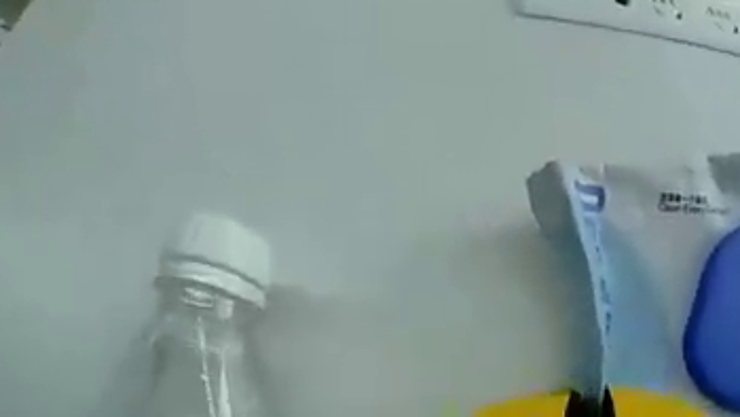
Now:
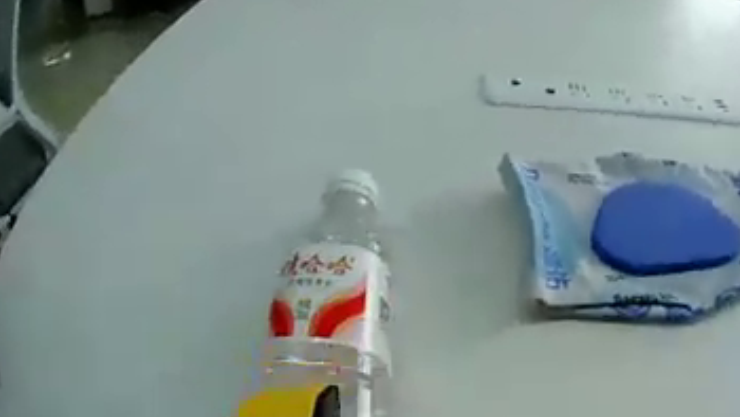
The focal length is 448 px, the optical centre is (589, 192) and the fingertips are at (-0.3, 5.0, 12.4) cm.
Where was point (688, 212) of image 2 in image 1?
out of view
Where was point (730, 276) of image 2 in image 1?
out of view
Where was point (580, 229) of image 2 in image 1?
[667, 318]
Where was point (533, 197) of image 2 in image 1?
[593, 251]
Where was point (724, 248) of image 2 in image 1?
out of view
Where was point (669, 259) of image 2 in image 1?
out of view
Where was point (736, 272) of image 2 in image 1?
out of view
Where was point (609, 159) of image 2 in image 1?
[731, 161]
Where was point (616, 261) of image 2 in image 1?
[724, 393]
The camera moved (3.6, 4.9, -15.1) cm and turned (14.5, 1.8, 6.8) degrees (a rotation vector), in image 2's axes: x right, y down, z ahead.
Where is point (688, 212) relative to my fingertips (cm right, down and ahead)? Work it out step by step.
Match in image 1: out of view, so can't triangulate
Estimated depth ≈ 30.7 cm
Right of the camera = (x - centre x) · depth / focal length = (688 - 589) · 30.7 / 448 = 6.8 cm
Down from the camera = (y - centre y) · depth / focal length = (212 - 192) · 30.7 / 448 = 1.4 cm
Offset = (right, down, depth) - fingertips = (6.8, 1.4, 30.7) - (-0.3, 5.0, 12.4) = (7.1, -3.6, 18.3) cm
Would closing now pinch that exact spot? no
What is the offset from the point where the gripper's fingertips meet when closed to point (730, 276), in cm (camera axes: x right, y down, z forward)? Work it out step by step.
Match in image 1: out of view, so can't triangulate
Estimated depth ≈ 27.7 cm
Right of the camera ≈ 9.1 cm
Down from the camera ≈ 5.5 cm
Offset = (right, down, depth) - fingertips = (9.1, 5.5, 27.7) - (-0.3, 5.0, 12.4) = (9.4, 0.5, 15.3) cm
Would closing now pinch that exact spot? no
